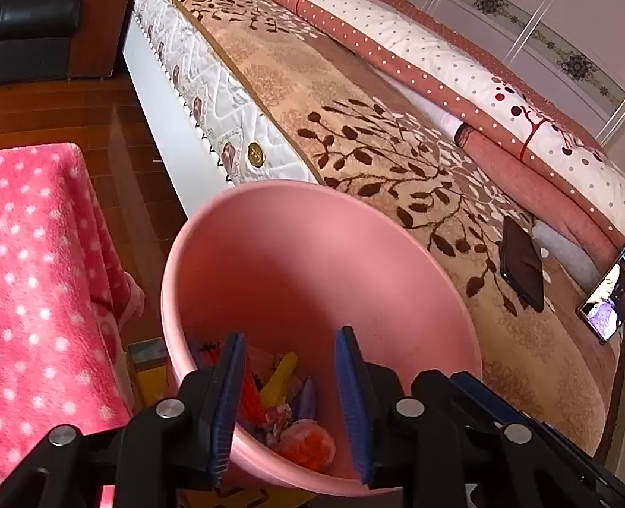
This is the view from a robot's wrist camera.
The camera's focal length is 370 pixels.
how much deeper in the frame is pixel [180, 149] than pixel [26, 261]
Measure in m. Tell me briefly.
0.575 m behind.
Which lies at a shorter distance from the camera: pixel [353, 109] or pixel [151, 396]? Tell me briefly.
Should be pixel [151, 396].
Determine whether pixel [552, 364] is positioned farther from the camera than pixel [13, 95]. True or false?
False.
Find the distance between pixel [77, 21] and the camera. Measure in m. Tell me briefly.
It's about 0.840 m away.
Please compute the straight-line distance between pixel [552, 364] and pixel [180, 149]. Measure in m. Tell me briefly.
Looks like 0.769 m.
